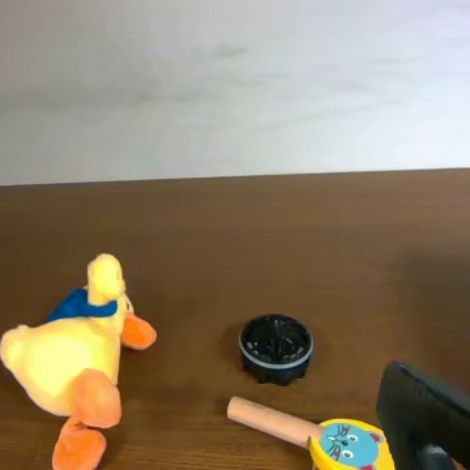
Told to pick the object farther right in the photo, which should the robot choose: the duck at (69, 366) or the rattle at (317, 435)? Answer: The rattle
If the aim is to nudge the duck at (69, 366) so it ends up nearer the rattle at (317, 435), should the gripper contact the duck at (69, 366) on its right or left side from the camera's perspective? Answer: Left
